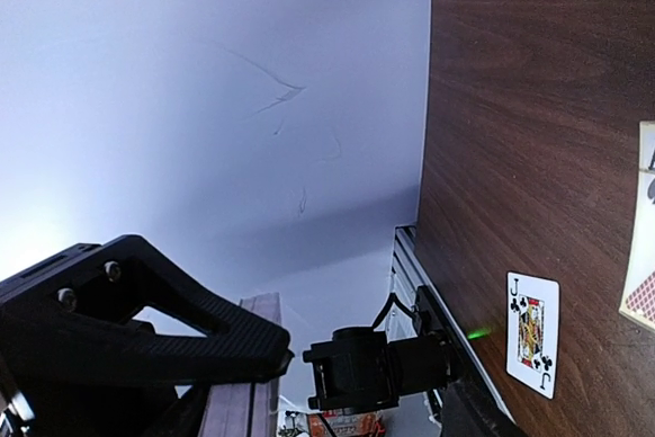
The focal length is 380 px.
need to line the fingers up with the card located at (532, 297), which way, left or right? right
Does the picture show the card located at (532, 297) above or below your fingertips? above
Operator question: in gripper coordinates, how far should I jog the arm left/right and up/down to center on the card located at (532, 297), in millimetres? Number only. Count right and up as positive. (148, -76)
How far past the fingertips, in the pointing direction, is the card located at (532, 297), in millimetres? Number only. 136
